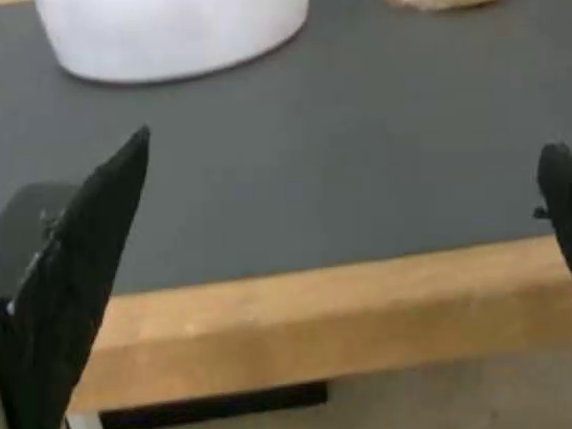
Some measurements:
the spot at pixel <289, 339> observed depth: 0.18 m.
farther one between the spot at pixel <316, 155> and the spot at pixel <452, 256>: The spot at pixel <316, 155>.
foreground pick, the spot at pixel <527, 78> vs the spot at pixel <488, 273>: The spot at pixel <488, 273>.
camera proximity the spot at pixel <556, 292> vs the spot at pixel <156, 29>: The spot at pixel <556, 292>.
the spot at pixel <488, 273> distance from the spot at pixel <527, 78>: 0.15 m.
